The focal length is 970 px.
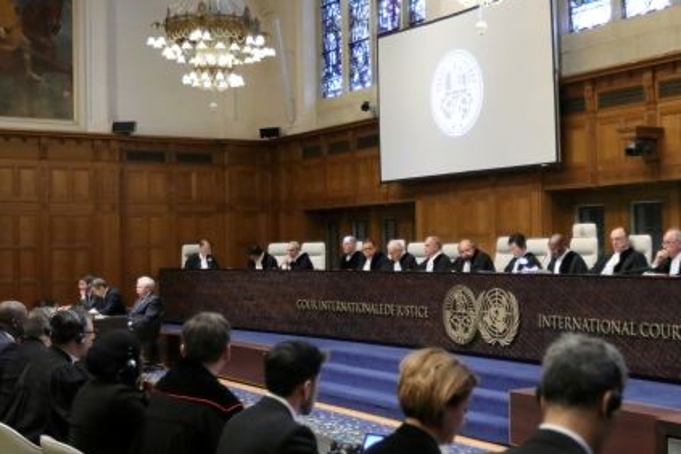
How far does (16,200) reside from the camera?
1539 centimetres

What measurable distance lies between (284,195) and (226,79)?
5.19m

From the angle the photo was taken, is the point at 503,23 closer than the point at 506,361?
No

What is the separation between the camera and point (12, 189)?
50.4 ft

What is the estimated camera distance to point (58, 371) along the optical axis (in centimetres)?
441

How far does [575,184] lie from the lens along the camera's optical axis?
1115 centimetres

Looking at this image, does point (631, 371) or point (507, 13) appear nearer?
point (631, 371)

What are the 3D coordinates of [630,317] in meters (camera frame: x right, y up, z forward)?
(2.05, -0.65, 6.68)

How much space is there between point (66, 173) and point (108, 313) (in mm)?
4449

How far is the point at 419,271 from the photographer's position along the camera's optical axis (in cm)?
867

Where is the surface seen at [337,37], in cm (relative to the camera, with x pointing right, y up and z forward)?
(-4, 316, 1624)

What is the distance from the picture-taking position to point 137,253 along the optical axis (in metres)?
16.2

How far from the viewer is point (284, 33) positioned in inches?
667

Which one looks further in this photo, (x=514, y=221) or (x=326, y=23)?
(x=326, y=23)

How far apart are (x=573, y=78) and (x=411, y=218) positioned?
4.39 metres

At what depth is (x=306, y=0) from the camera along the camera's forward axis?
16.6 meters

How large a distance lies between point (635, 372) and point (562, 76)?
5415 mm

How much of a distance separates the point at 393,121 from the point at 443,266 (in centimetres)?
408

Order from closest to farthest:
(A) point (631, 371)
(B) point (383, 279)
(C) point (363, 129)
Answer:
(A) point (631, 371), (B) point (383, 279), (C) point (363, 129)

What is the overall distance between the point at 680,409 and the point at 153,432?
3319 mm

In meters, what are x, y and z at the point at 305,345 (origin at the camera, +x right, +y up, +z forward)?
(-0.10, -0.35, 2.91)

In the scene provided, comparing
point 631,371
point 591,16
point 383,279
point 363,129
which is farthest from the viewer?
point 363,129

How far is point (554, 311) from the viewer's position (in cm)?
723
